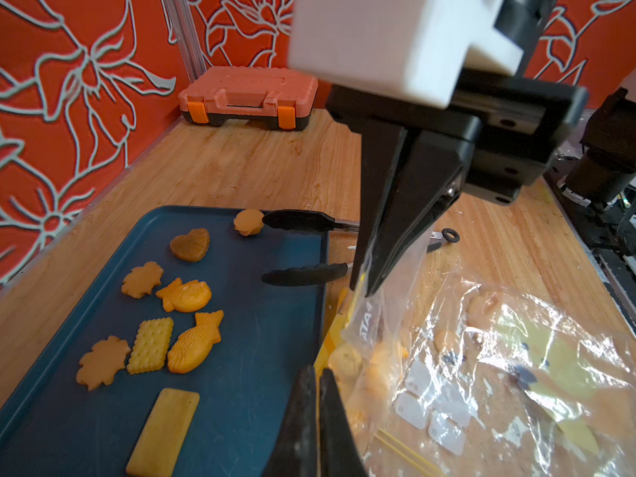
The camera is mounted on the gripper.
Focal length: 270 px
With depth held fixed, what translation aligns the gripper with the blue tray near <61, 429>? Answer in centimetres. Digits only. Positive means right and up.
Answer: [-22, -16]
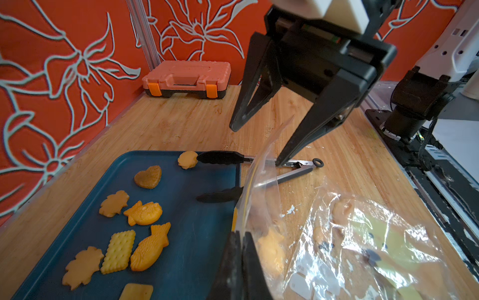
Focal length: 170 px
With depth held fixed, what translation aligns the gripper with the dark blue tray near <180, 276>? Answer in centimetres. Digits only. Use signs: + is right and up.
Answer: [-8, -16]
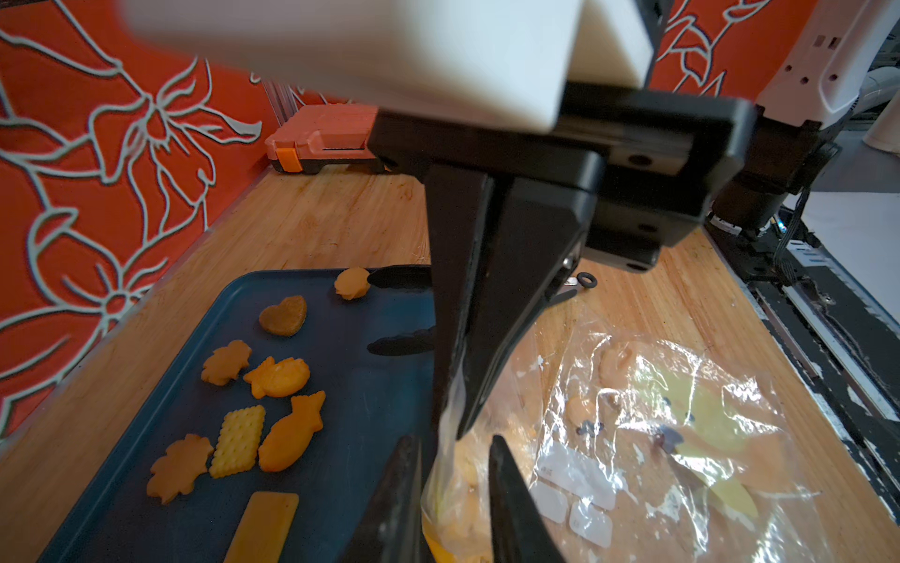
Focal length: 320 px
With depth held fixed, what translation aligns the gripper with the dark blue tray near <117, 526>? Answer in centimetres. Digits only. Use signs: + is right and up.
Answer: [-25, -17]
